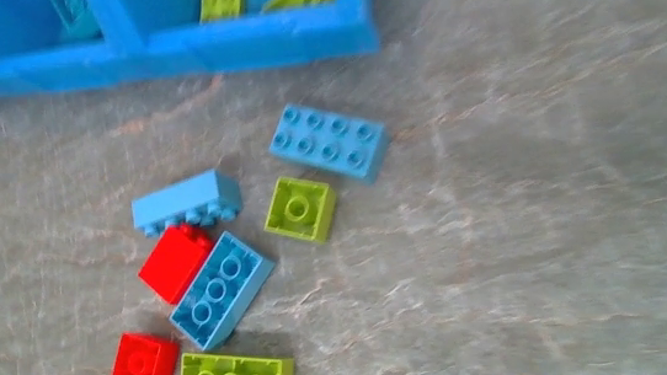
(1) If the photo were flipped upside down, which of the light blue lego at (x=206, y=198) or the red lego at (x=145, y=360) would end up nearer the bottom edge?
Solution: the light blue lego
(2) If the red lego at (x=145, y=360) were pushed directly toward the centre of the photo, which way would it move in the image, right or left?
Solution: right
